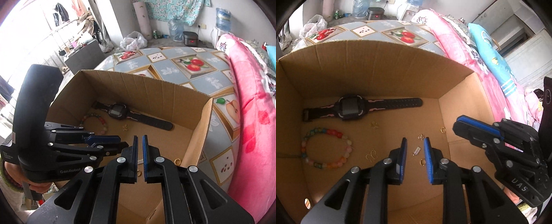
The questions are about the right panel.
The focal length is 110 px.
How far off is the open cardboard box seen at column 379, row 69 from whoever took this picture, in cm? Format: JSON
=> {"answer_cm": 12.2}
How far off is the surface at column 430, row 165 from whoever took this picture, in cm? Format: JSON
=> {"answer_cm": 7.7}
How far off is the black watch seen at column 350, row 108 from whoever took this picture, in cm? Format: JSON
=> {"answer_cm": 14.5}
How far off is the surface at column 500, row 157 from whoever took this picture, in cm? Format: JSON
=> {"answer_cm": 6.3}
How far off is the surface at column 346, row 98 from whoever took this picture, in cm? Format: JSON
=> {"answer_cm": 14.5}
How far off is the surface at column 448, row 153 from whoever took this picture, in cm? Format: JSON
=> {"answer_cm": 20.9}
